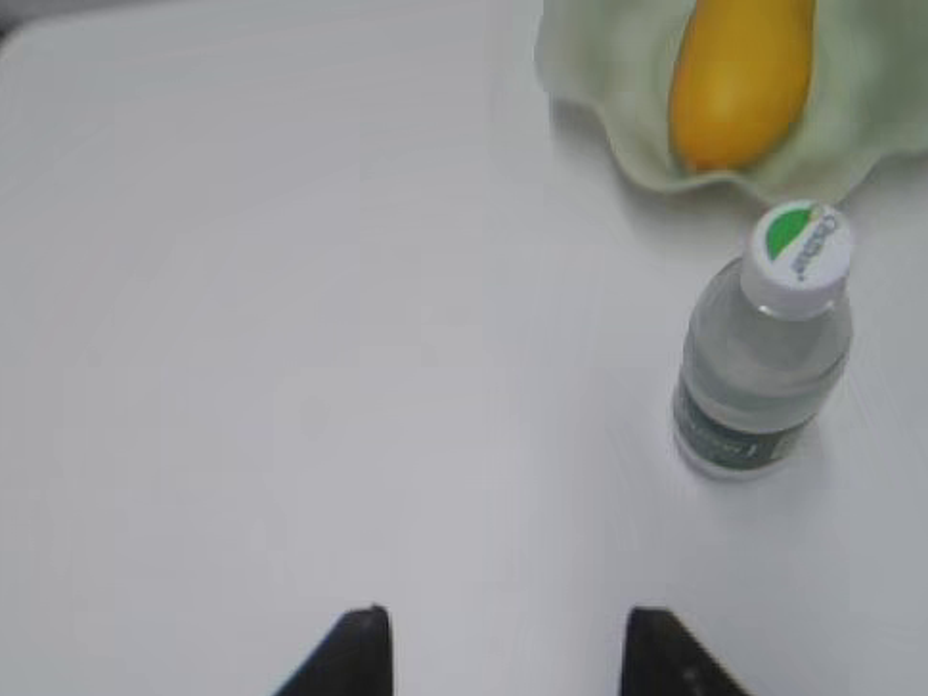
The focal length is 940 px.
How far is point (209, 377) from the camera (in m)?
0.487
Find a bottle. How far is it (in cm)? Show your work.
Pixel: (762, 347)
Endpoints: (690, 323), (849, 355)
Size in the image = √((849 − 690)² + (355 − 323)²) = 162 px
Real size ≈ 5.6 cm
Depth = focal length × real size ÷ size in the image = 940 × 5.6 ÷ 162 = 32.5 cm
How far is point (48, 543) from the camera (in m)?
0.470
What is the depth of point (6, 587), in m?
0.465
